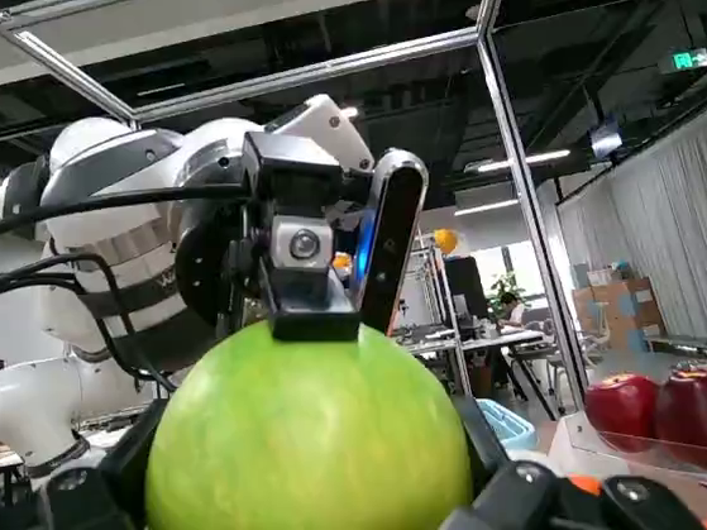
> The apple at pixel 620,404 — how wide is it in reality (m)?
approx. 0.067m
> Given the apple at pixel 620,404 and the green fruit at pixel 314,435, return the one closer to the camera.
the green fruit
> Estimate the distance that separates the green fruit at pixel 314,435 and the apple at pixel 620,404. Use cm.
approx. 52.1cm
